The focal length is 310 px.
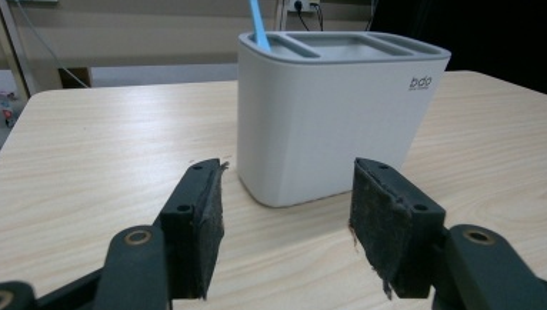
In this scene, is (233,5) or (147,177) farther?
(233,5)

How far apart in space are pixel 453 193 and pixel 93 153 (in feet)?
1.05

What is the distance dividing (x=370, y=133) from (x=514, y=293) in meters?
0.18

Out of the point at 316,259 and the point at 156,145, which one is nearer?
the point at 316,259

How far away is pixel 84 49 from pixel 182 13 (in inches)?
17.62

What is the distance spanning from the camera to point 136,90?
1.306ft

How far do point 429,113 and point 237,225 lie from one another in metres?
0.35

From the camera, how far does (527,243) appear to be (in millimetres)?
234

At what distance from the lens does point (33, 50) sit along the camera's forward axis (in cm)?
123.3

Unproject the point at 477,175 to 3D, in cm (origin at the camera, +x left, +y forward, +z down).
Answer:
(-20.2, 31.2, 2.0)

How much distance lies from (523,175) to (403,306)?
0.24m

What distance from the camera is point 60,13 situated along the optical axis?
1.20m

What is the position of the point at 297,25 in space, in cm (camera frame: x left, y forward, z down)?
(-12.7, 165.4, -68.7)

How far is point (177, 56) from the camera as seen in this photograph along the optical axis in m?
1.50

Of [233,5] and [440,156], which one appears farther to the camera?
[233,5]

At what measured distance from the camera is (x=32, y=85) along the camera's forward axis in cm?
127.8

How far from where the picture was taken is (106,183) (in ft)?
0.77

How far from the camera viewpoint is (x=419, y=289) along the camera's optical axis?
0.250ft

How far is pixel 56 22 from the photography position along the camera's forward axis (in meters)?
1.21

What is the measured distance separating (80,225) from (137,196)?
42mm

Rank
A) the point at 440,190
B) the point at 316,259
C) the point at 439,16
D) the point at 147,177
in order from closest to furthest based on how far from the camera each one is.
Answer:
the point at 316,259
the point at 147,177
the point at 440,190
the point at 439,16

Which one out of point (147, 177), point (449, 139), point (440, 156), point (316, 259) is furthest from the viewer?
point (449, 139)

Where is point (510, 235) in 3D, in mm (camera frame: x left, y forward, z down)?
(-181, 240, 61)
